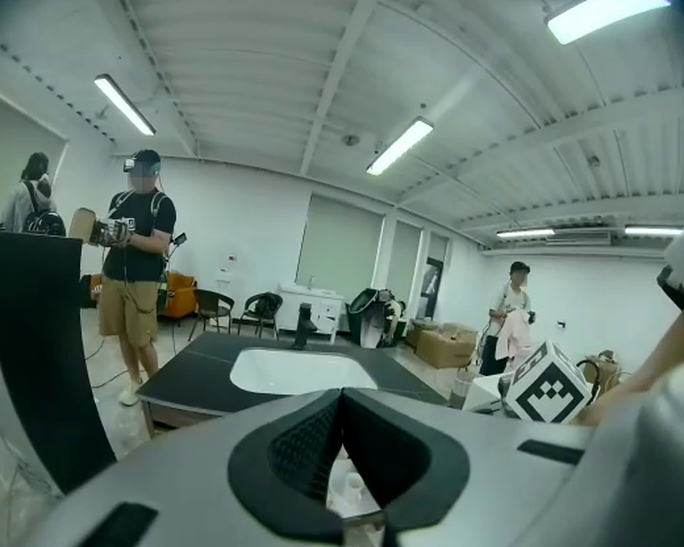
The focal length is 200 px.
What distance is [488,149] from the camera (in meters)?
1.90

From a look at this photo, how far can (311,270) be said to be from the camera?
356.8cm

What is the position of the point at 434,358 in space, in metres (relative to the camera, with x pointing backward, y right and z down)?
(-2.758, 1.454, 1.293)

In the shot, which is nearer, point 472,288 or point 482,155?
point 482,155

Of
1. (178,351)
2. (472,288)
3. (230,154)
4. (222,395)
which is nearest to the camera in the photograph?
(222,395)

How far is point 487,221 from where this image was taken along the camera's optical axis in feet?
11.56

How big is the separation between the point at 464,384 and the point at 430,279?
3431 mm

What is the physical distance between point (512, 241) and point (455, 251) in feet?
4.95

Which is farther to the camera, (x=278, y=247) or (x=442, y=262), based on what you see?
(x=442, y=262)

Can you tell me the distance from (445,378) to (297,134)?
12.729ft

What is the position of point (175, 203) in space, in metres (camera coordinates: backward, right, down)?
(-2.659, -2.737, -1.242)

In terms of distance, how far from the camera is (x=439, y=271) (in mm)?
4597

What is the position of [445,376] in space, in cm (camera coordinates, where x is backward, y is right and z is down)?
(-237.7, 145.9, 141.3)

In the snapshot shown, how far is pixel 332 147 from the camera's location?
2673mm

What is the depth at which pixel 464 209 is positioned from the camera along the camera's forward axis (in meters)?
3.60

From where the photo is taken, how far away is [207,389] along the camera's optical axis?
35.3 centimetres

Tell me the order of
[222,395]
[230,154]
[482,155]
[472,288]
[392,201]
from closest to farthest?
[222,395] < [482,155] < [230,154] < [392,201] < [472,288]

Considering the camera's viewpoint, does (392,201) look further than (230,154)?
Yes

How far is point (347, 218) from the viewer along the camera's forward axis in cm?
381.7

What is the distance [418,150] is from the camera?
2.36 metres

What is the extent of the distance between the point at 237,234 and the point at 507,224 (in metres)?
4.82

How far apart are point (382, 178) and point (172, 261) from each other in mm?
3762

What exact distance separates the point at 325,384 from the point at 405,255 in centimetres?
394.4
